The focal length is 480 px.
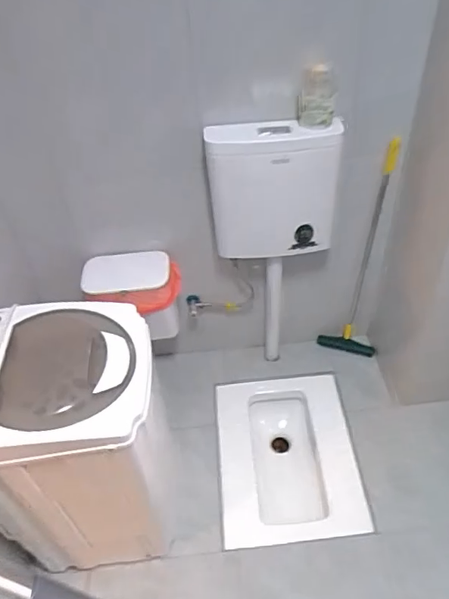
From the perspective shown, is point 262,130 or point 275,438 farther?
point 275,438

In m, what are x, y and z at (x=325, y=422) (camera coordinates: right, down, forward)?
(0.351, 0.423, 1.633)

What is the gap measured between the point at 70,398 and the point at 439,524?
40.75 inches

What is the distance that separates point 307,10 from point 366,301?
98.2cm

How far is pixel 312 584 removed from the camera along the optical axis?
1235 mm

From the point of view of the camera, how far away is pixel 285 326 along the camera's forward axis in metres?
1.72

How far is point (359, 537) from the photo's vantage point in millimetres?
1300

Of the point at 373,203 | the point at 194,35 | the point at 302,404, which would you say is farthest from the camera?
the point at 302,404

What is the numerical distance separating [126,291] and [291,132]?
2.105ft

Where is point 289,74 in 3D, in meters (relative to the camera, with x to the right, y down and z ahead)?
(0.162, -0.553, 1.182)

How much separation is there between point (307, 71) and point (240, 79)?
0.18m

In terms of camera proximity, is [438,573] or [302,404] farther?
[302,404]

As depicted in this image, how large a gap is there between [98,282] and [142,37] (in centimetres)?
66.7

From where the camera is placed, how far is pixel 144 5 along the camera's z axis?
3.297ft

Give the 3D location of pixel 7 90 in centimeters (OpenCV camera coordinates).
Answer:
(-60.8, -59.0, 141.9)

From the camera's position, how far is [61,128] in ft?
4.99

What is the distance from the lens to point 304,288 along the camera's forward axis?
5.115 feet

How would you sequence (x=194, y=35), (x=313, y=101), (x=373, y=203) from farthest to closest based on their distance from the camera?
(x=373, y=203) → (x=313, y=101) → (x=194, y=35)

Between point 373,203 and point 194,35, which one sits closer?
point 194,35

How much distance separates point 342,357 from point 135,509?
0.89 metres

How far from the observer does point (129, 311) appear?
1.12 metres

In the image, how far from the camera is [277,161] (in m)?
1.21

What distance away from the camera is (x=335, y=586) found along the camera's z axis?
4.003ft
